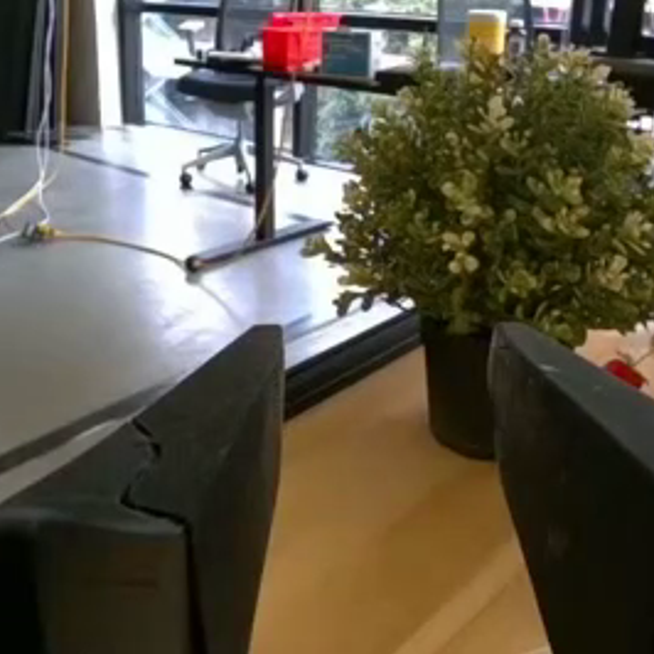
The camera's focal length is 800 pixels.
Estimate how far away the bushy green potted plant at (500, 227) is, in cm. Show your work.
Real size ≈ 15.1 cm
Edges: (403, 90), (583, 343)
Size in pixels = sqrt((583 - 403)^2 + (343 - 90)^2) = 310 px
Distance = focal length * real size / size in pixels = 800 * 15.1 / 310 = 39.0 cm
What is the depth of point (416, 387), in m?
0.517
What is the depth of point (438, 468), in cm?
43.2
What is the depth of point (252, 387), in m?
0.084
